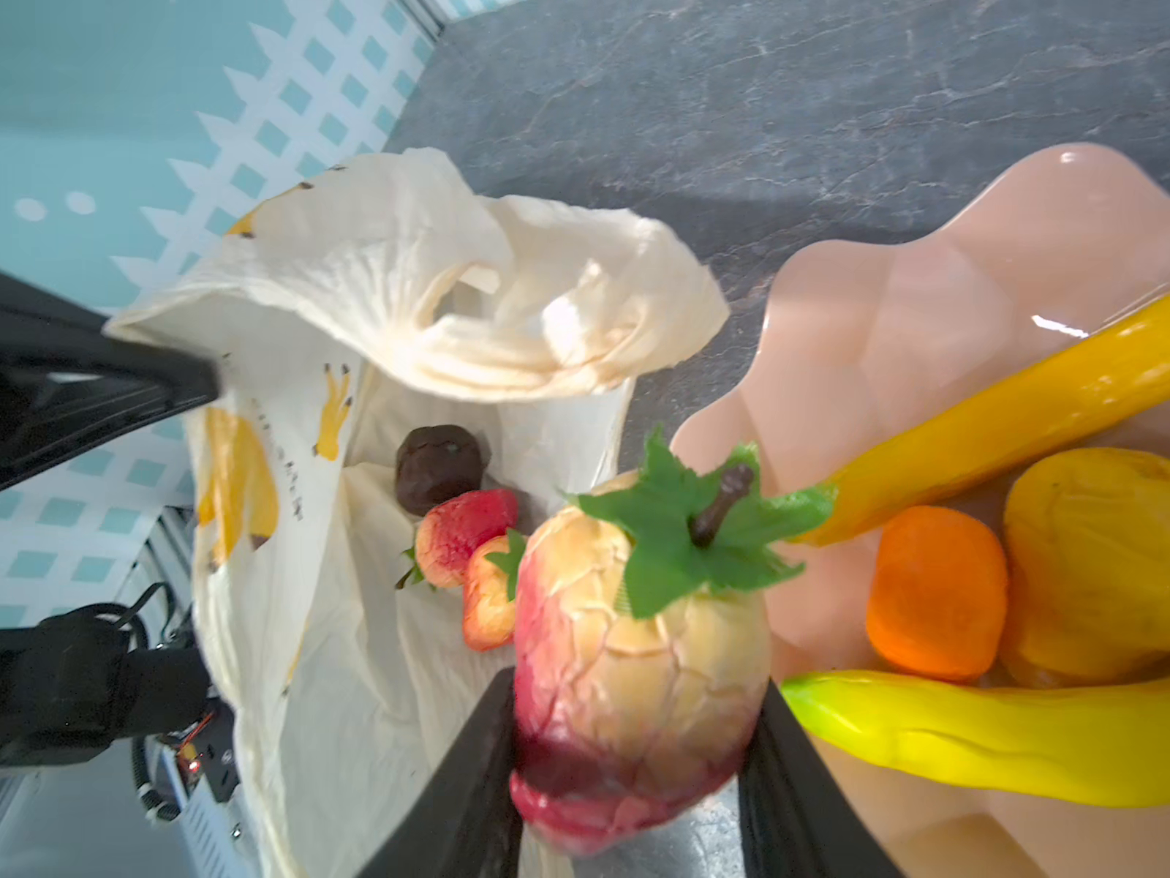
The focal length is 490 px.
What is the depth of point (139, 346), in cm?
17.4
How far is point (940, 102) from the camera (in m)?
0.294
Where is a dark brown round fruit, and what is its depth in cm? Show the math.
Location: (443, 463)
Edge pixels: (418, 428), (452, 498)
Span in the image = sqrt((452 - 418)**2 + (498 - 428)**2) = 78 px
Real span ~ 5.4 cm
Distance from the camera = focal length * real span / span in the image = 490 * 5.4 / 78 = 33.9 cm
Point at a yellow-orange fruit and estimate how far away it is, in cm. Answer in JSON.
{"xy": [1141, 562], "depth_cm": 14.0}
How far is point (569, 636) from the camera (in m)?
0.076
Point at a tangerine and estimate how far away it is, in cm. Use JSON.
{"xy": [937, 593], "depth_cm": 17.3}
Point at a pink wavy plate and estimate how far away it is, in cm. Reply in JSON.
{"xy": [891, 319], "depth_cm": 22.9}
